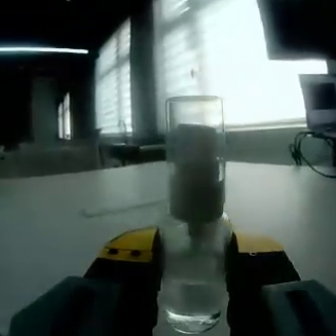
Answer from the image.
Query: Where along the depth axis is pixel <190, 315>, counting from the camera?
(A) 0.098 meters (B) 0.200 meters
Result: A
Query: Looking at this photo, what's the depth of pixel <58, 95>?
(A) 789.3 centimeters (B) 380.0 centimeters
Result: B
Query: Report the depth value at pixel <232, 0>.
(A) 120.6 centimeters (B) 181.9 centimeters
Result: A
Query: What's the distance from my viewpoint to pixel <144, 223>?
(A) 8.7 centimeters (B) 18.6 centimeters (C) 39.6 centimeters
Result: C
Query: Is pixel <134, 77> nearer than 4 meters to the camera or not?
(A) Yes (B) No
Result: A
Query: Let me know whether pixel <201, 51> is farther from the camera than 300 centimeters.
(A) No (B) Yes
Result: A
